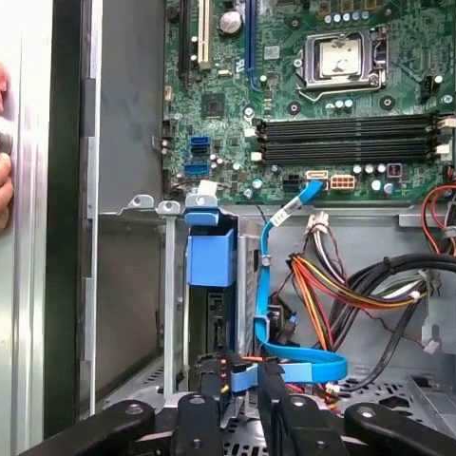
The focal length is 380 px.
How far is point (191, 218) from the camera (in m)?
0.19
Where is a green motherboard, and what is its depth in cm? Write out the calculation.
Position in the image: (245, 75)
Endpoints: (164, 102), (455, 102)
Span in pixels = 455 - 164 = 291 px
Actual span ~ 24.2 cm
Depth = focal length * actual span / span in pixels = 380 * 24.2 / 291 = 31.6 cm
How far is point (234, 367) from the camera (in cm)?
15.9
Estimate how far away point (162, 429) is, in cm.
10.4
